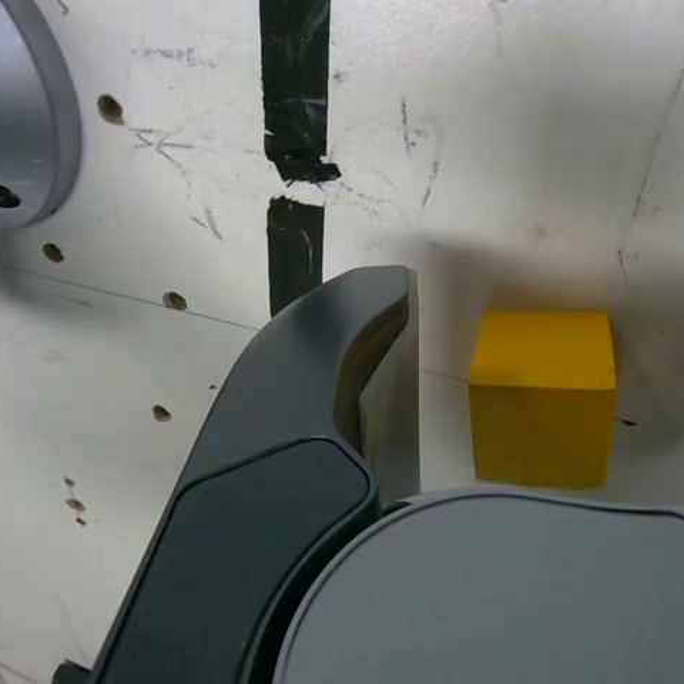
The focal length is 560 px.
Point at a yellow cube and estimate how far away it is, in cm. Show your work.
Position in the image: (542, 395)
Edge pixels: (468, 397), (615, 401)
Size in pixels = √((615 - 468)² + (401 - 397)²) = 147 px
Real size ≈ 3.9 cm
Depth = focal length × real size / size in pixels = 560 × 3.9 / 147 = 14.9 cm
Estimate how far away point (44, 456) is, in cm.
30.6
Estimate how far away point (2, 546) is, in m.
0.39
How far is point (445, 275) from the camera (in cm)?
18.3
